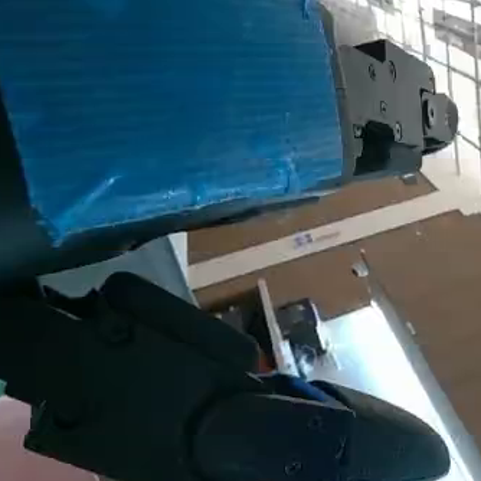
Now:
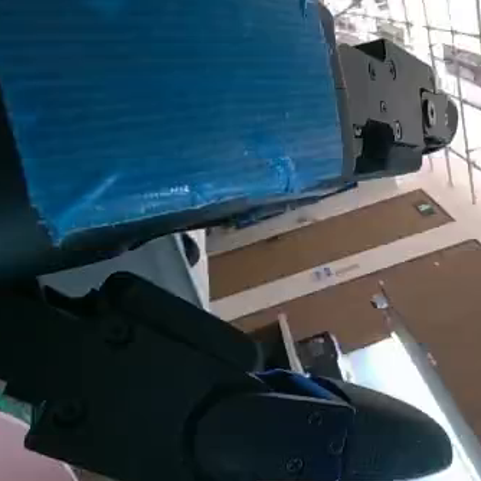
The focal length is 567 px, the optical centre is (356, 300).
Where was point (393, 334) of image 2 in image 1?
[373, 303]
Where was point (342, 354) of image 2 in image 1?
[321, 322]
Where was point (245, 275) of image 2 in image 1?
[225, 240]
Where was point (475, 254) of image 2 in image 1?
[458, 225]
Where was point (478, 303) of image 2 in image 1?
[459, 274]
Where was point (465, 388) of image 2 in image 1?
[443, 358]
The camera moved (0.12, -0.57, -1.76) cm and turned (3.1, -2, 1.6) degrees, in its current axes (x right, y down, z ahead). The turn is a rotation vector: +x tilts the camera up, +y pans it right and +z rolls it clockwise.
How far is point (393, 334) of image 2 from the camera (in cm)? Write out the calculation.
Match in image 1: (373, 303)
Lens distortion: small
Corrected for the turn = (373, 303) rotated by (-3.1, 2, -1.6) degrees = (393, 333)
Disparity in y = 333 - 334 = -1 px, too small to triangulate
Estimated depth ≈ 324.8 cm
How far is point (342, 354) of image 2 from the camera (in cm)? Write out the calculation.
Match in image 1: (321, 322)
Lens distortion: small
Corrected for the turn = (321, 322) rotated by (-3.1, 2, -1.6) degrees = (342, 353)
Disparity in y = 353 - 354 = -1 px, too small to triangulate
Estimated depth ≈ 319.9 cm
